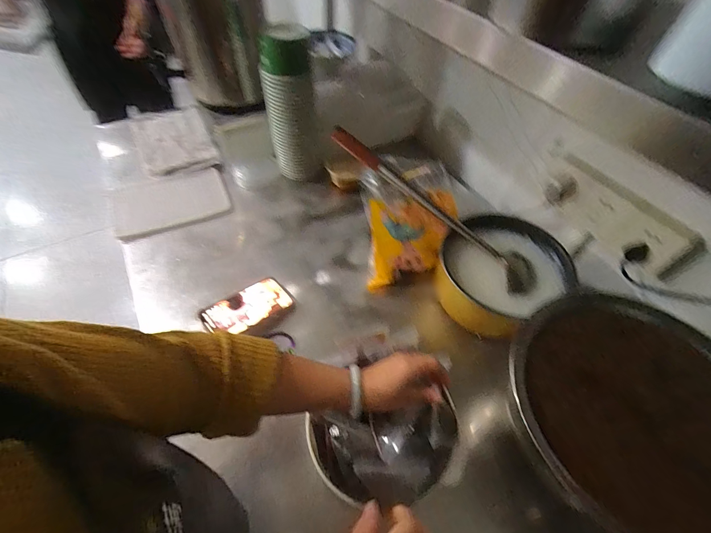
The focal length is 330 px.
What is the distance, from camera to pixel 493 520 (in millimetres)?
511

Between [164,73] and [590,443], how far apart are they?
1.097 metres

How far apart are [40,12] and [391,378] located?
5.334 ft

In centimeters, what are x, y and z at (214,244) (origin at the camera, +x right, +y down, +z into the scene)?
(-31.1, -4.8, 72.6)

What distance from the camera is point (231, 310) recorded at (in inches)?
23.08

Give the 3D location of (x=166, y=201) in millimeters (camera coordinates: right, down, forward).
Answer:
(-527, -182, 917)

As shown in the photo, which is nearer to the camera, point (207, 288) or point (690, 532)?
point (690, 532)

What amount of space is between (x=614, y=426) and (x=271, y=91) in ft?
2.629

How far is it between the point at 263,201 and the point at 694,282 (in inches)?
33.57

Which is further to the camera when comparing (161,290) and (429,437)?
(161,290)

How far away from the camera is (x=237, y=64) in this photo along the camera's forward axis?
0.901 meters

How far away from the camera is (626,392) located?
419mm

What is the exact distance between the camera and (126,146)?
94.0 centimetres

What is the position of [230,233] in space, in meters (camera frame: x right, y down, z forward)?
(-0.285, -0.076, 0.749)

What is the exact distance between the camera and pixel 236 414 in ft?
1.171

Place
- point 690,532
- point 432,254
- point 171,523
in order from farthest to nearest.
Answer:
point 432,254
point 690,532
point 171,523

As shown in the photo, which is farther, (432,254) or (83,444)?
(432,254)

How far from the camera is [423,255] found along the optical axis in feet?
2.109

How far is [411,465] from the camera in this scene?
40.0cm

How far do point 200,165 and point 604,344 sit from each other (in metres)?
0.908

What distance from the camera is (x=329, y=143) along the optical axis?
2.661ft

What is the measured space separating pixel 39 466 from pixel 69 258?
1985 millimetres

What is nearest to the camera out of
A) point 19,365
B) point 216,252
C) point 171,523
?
point 19,365
